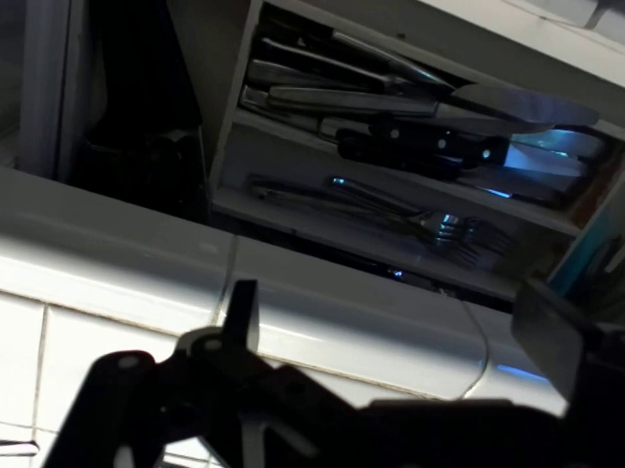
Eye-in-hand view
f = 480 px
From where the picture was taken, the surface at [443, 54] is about 341 mm away.
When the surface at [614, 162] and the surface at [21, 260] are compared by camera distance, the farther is the surface at [614, 162].
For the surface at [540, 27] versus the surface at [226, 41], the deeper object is the surface at [226, 41].
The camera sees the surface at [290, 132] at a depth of 352 mm.
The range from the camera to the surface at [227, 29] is 328 mm.
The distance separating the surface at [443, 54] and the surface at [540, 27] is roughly 71 mm.
